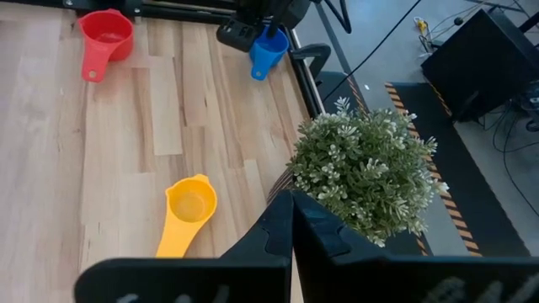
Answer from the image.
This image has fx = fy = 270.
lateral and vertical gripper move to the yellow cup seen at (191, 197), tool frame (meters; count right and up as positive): -0.12, -0.14
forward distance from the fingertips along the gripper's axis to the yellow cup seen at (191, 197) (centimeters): 25
